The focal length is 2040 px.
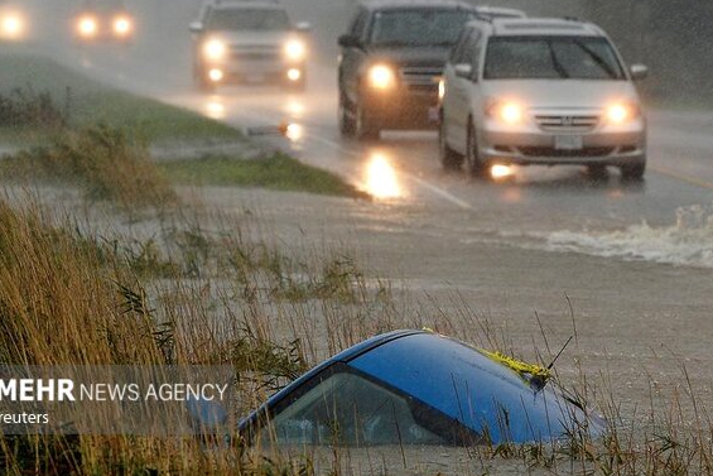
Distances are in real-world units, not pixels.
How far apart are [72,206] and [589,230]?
14.6 ft

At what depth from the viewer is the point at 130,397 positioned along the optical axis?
7474 mm

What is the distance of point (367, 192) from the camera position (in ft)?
67.8

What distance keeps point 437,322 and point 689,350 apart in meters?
1.40

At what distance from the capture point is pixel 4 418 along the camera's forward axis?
734cm

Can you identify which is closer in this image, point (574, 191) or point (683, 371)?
point (683, 371)

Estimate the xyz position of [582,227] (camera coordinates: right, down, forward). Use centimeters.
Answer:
(197, -9, 1784)

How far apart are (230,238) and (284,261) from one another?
0.53 meters

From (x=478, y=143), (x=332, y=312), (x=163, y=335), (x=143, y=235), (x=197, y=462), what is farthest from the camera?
(x=478, y=143)

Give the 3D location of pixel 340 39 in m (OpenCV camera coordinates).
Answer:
(-0.23, -2.84, 29.21)

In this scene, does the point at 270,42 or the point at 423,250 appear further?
the point at 270,42

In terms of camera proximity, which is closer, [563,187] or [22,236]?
[22,236]

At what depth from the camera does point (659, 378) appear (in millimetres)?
10091

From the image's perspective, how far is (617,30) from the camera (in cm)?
4364

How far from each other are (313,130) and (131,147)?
10.8 m

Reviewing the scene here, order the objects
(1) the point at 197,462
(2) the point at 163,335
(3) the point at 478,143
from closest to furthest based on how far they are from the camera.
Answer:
(1) the point at 197,462, (2) the point at 163,335, (3) the point at 478,143

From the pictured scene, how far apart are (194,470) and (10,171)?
1191cm

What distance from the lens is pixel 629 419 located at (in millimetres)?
8667

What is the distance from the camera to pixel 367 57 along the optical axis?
92.3 feet

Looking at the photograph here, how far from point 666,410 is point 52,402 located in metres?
3.03

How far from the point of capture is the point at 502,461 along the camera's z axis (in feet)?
23.7

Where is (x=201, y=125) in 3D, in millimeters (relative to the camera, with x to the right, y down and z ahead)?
(-2238, -1620, 29402)

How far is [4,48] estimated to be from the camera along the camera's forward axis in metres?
73.1
